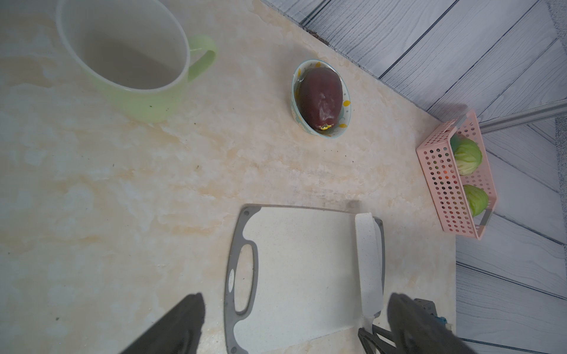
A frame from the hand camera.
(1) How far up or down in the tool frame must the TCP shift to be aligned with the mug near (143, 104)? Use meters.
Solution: up 0.068 m
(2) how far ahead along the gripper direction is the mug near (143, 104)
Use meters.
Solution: about 0.127 m
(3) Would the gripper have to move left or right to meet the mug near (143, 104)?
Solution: left
